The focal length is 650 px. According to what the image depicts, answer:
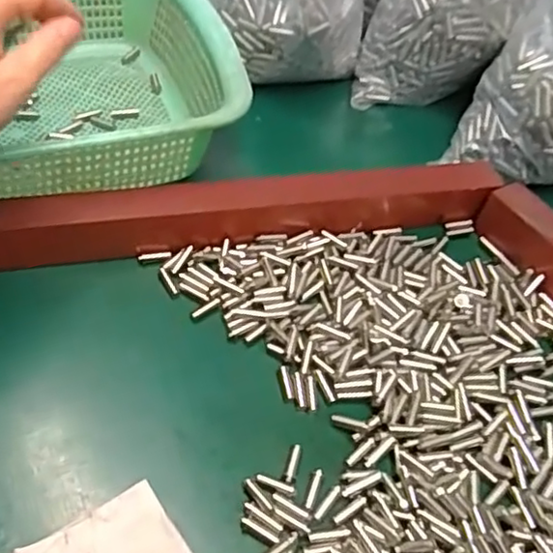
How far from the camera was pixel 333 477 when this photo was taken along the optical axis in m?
0.342

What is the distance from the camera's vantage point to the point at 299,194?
16.50 inches

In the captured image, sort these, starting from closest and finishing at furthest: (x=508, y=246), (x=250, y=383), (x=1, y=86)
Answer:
(x=1, y=86)
(x=250, y=383)
(x=508, y=246)

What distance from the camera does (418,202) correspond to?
475mm

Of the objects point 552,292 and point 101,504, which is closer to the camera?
point 101,504

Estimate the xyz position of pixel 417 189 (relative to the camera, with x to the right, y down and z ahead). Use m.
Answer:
(0.092, -0.059, 0.442)

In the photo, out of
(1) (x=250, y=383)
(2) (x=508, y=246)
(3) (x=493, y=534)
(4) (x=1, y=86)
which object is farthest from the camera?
(2) (x=508, y=246)

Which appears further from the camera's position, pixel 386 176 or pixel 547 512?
pixel 386 176

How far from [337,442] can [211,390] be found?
74 mm

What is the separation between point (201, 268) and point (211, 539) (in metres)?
0.162

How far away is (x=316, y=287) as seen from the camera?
41.5 centimetres

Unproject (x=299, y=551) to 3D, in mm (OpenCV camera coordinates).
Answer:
(10, 129, 315)

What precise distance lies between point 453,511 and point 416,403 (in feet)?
0.187

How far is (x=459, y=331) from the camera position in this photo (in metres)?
0.411

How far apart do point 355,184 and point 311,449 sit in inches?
6.93

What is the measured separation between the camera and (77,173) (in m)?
0.390

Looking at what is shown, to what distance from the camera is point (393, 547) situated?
12.73 inches

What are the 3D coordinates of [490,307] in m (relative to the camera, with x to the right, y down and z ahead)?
(0.133, 0.019, 0.428)

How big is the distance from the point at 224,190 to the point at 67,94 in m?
0.185

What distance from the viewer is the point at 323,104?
1.846 feet

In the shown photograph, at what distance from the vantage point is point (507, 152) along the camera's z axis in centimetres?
49.5

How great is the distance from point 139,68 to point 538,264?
33.7 cm

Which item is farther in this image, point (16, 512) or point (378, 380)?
point (378, 380)
